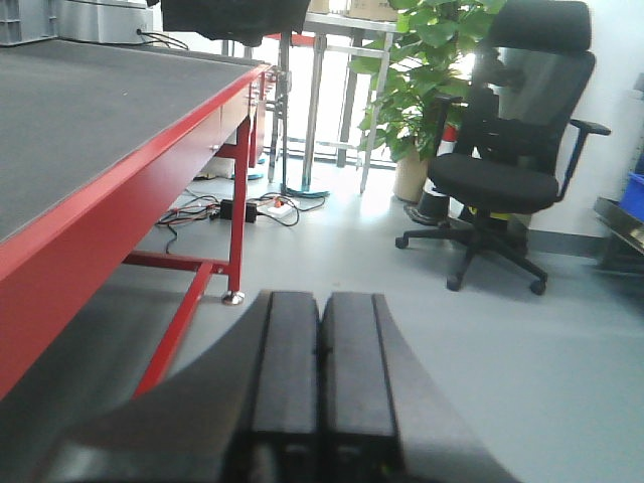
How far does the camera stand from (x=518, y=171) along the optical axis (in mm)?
2125

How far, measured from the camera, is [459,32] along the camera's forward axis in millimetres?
2527

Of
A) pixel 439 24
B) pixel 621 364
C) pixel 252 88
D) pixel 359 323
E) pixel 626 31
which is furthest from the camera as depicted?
pixel 439 24

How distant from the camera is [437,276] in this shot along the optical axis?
2.15 meters

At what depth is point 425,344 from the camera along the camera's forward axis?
1.68 meters

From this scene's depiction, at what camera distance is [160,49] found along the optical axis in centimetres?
192.2

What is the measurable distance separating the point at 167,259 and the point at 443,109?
1.31 metres

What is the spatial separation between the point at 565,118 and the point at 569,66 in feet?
0.71

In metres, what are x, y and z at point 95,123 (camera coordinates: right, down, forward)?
(-0.341, -0.147, 0.787)

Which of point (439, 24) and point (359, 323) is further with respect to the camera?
point (439, 24)

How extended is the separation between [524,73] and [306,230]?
1.23 m

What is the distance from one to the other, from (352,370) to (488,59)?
245.2 centimetres

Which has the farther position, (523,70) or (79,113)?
(523,70)

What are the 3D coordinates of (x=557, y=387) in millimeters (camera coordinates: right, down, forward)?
(762, 530, 1546)

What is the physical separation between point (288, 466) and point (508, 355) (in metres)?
1.79

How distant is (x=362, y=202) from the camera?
9.579 ft

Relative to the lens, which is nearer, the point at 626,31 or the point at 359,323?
the point at 359,323

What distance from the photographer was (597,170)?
232.4 cm

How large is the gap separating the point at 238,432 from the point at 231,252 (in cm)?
169.4

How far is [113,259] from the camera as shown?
50.2 centimetres

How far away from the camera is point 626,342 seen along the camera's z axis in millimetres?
1814

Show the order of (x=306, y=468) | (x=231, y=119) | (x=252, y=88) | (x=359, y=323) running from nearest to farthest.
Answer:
(x=306, y=468) < (x=359, y=323) < (x=231, y=119) < (x=252, y=88)

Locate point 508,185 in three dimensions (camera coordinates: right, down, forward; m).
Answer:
(0.759, -0.120, 1.921)
